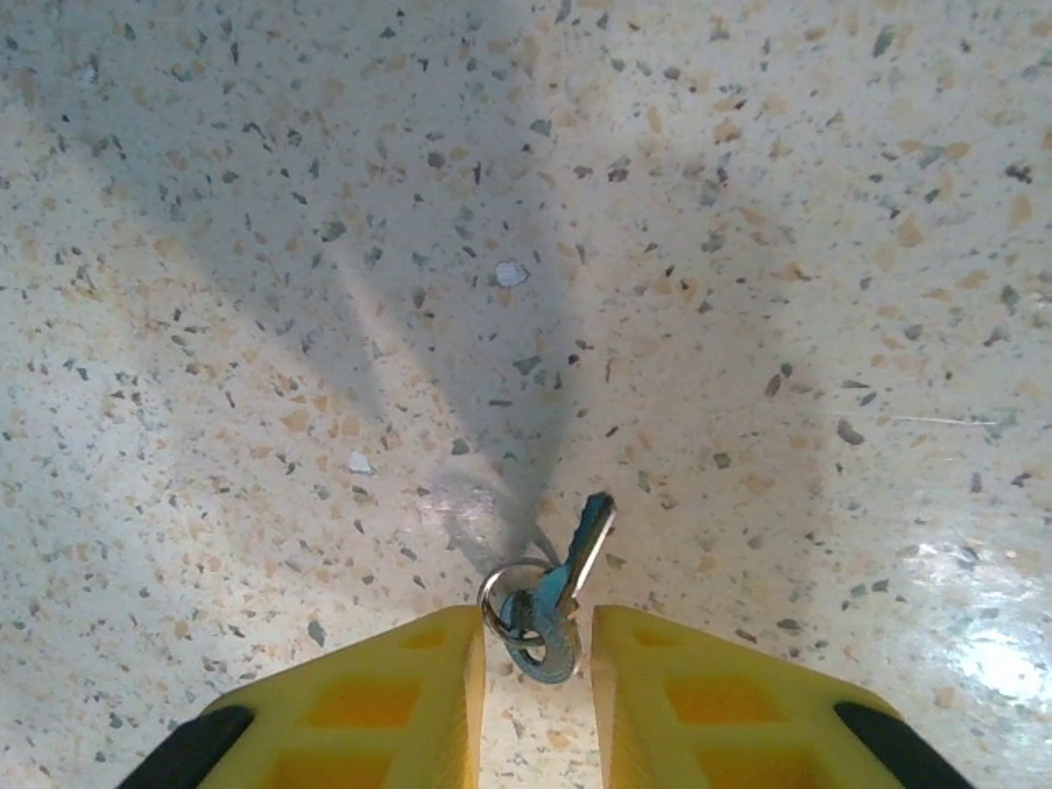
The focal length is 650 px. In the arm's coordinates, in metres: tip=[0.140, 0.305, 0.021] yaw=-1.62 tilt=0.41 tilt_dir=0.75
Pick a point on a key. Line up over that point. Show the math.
Key: pixel (562, 576)
Spot straight below the gripper: (553, 612)
Offset right in the picture ≈ 0.001 m
Offset up in the picture ≈ 0.006 m
Picture right, in the arm's axes = (cos(yaw), sin(yaw)) = (cos(-1.62), sin(-1.62)) = (-0.049, -0.999)
Picture up, in the arm's axes = (-sin(yaw), cos(yaw)) = (0.999, -0.049)
Move = offset right * picture right + offset up * picture up = 0.001 * (-0.049, -0.999) + 0.006 * (0.999, -0.049) = (0.006, -0.001) m
Target = tip + move = (0.140, 0.305) + (0.006, -0.001) = (0.146, 0.304) m
Distance to move = sqrt(0.006^2 + (-0.001)^2) = 0.006 m
Already lined up (within 0.02 m)? 0.006 < 0.02, so yes
